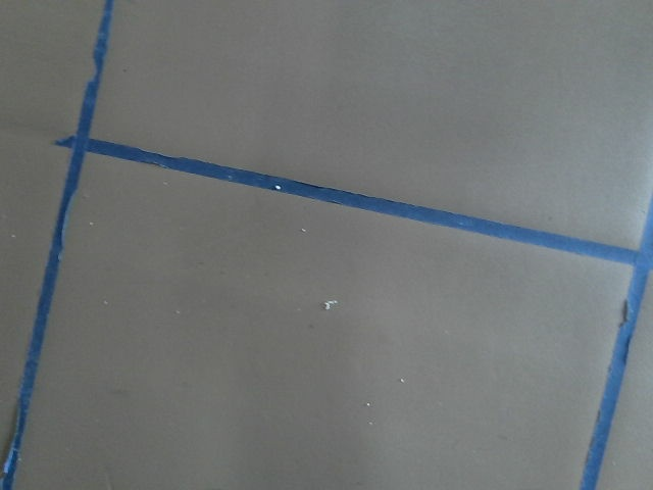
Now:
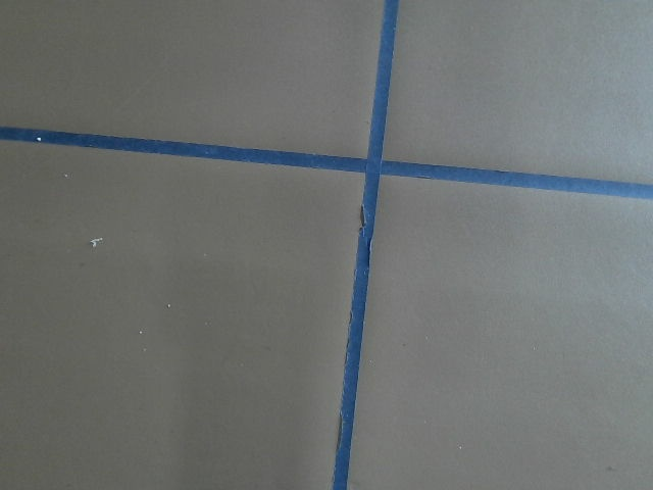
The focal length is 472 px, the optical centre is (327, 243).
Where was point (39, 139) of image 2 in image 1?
[278, 187]
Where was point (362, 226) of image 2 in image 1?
[624, 321]
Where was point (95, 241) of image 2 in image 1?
[329, 303]
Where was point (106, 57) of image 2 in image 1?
[360, 107]
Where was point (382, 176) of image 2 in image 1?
[651, 271]
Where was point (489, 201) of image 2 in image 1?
out of view
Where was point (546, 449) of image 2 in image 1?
out of view
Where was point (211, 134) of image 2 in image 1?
[469, 204]
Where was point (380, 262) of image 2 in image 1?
[637, 362]
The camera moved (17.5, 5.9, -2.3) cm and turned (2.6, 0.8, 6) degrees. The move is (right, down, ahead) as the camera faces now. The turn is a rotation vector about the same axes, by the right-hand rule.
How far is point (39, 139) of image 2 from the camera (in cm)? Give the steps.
Same point in image 1: (278, 187)
Lens distortion: small
With the camera's turn undone = (278, 187) rotated by (-2.6, -0.8, -6) degrees = (267, 214)
Parallax in x = 267 - 39 = 228 px
Pixels from centre = 267 - 327 = -60 px
Depth = (focal length × move right - pixels from centre × move ahead) / parallax = (472 × 17.5 - (-60) × (-2.3)) / 228 = (8260 - 138) / 228 = 8122 / 228 = 35.6 cm
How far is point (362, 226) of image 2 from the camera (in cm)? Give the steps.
Same point in image 1: (624, 321)
Lens distortion: small
With the camera's turn undone = (624, 321) rotated by (-2.6, -0.8, -6) degrees = (625, 311)
Parallax in x = 625 - 362 = 263 px
Pixels from centre = 625 - 327 = 298 px
Depth = (focal length × move right - pixels from centre × move ahead) / parallax = (472 × 17.5 - 298 × (-2.3)) / 263 = (8260 - (-685.4)) / 263 = 8945.4 / 263 = 34.0 cm
